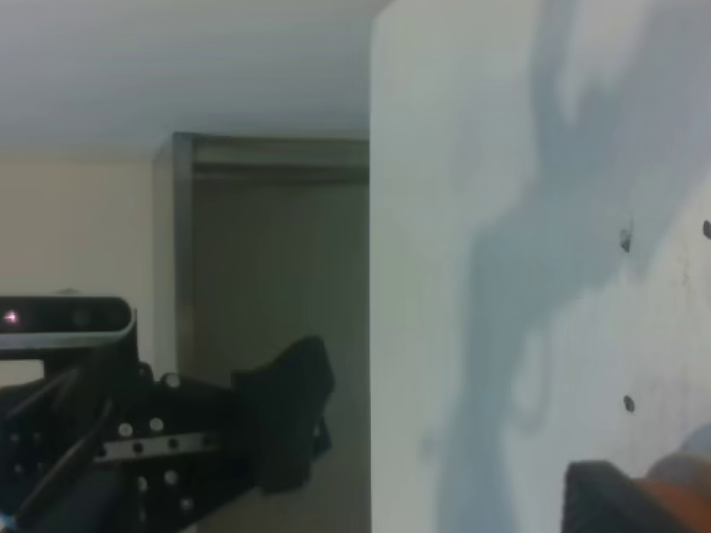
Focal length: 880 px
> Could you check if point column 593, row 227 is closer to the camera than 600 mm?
yep
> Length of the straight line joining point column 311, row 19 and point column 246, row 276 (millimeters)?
Around 477 mm.
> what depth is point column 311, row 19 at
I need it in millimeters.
Somewhere near 720 mm.
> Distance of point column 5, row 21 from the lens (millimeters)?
About 658 mm from the camera.
